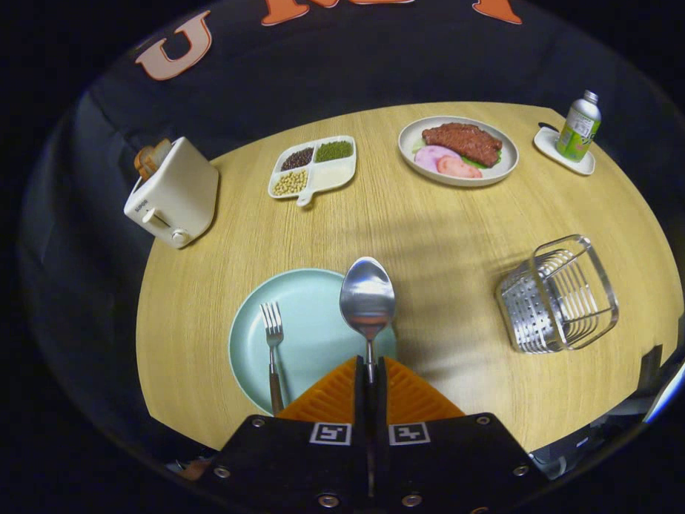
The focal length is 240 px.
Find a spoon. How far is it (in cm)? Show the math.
Position in the image: (367, 294)
Edge pixels: (351, 326), (395, 309)
Apparent span = √((395 - 351)² + (326 - 309)²) = 47 px
True span ≈ 3.4 cm
Depth = focal length × true span / apparent span = 240 × 3.4 / 47 = 17.4 cm
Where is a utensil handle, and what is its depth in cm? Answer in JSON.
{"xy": [274, 376], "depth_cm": 23.1}
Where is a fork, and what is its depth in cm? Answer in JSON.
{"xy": [267, 308], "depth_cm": 29.2}
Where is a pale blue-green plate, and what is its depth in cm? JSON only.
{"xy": [321, 343], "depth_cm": 26.7}
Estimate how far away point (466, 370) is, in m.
0.225
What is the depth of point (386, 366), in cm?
12.7
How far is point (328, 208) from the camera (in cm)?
37.0
